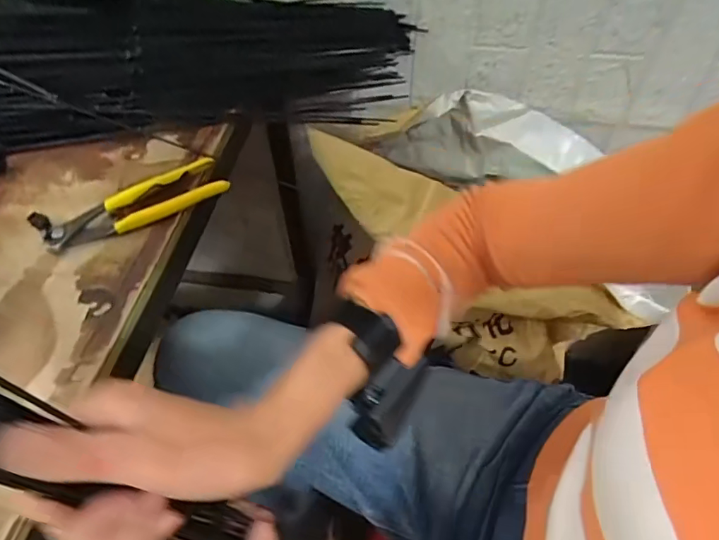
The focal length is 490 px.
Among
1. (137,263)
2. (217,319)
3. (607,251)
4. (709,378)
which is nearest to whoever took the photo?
(709,378)

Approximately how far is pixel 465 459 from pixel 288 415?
0.241m

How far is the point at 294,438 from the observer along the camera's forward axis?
265 mm

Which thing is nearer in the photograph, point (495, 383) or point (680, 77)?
point (495, 383)

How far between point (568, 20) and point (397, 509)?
616 millimetres

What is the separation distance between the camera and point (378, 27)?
1.970ft

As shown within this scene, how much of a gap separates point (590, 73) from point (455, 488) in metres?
0.579

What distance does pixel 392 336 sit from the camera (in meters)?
0.316

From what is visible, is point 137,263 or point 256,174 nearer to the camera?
point 137,263

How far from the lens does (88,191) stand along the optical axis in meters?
0.478

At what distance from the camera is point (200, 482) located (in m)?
0.224

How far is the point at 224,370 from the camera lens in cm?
45.6

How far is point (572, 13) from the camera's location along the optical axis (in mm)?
616

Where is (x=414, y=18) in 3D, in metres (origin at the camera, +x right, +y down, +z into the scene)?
(0.072, -0.328, 0.636)

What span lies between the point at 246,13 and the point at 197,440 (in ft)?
1.819

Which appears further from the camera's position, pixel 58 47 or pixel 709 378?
pixel 58 47

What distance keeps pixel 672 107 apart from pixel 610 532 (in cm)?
65.9

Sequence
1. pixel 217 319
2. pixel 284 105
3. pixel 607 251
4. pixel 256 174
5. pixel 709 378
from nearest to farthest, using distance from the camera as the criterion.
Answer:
pixel 709 378 → pixel 607 251 → pixel 217 319 → pixel 284 105 → pixel 256 174

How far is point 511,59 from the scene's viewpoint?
664 mm

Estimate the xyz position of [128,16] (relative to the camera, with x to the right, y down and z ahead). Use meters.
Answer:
(-0.274, -0.300, 0.576)

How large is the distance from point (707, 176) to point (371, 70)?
453 millimetres

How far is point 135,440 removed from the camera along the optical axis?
0.210 m

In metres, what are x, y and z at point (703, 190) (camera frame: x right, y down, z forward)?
(0.156, -0.036, 0.221)
